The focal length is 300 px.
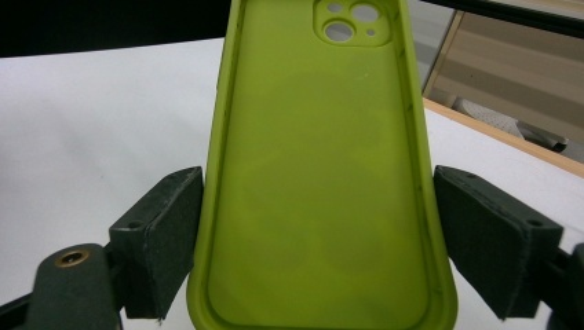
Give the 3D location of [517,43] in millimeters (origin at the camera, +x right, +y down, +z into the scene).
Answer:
(860, -463, 1130)

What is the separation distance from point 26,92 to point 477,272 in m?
0.410

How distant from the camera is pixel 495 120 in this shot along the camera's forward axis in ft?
5.605

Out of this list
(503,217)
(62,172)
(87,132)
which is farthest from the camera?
(87,132)

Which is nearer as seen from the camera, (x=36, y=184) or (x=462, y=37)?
(x=36, y=184)

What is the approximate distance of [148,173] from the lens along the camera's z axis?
236mm

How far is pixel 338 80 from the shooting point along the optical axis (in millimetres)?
106

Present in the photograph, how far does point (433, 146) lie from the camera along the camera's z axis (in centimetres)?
33.5

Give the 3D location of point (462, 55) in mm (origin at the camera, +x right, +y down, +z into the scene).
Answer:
(732, -469, 1275)

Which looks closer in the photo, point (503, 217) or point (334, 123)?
point (503, 217)

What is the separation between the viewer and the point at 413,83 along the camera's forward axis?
0.099 meters

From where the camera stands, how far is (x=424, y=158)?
0.290 ft

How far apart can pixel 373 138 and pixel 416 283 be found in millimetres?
44

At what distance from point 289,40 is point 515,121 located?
2.106 meters

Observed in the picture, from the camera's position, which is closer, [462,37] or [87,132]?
[87,132]

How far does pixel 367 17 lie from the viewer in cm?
12.5

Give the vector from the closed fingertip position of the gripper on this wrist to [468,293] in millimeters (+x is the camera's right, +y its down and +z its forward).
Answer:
(104, 75, 75)

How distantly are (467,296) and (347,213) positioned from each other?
6.06 inches

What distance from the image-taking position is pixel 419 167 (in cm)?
8.8

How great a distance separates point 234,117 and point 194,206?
0.034 meters

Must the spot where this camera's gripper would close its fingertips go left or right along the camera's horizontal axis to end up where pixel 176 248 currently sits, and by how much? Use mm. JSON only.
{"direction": "left", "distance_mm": 36}

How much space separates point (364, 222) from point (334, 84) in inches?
1.93

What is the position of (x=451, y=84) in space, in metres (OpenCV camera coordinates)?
(0.725, -0.364, 1.350)

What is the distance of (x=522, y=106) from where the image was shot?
46.92 inches

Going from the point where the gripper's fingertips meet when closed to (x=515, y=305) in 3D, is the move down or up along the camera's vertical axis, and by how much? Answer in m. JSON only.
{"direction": "down", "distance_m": 0.022}

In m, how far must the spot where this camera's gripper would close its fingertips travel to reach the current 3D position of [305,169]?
0.022

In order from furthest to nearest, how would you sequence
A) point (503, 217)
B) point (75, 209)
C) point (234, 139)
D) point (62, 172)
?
point (62, 172)
point (75, 209)
point (234, 139)
point (503, 217)
